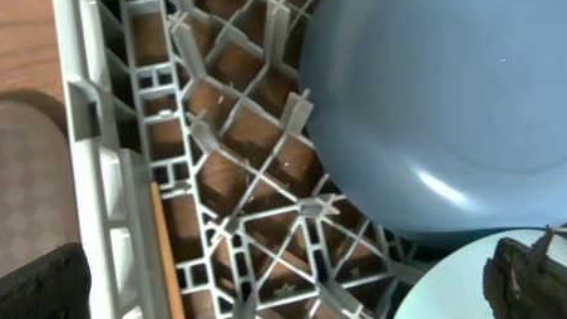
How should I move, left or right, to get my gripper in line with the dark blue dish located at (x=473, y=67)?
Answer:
right
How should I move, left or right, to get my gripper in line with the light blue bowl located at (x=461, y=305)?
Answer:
right
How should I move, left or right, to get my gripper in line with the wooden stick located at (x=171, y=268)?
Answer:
left
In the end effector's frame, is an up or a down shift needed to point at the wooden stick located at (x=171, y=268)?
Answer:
down
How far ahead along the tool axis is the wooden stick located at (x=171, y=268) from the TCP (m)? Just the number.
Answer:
0.121
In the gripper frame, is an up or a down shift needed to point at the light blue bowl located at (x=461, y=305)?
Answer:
down
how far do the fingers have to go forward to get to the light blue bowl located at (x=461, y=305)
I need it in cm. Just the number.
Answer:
6.3
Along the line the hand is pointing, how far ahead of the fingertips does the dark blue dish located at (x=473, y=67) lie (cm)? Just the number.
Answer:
12.6
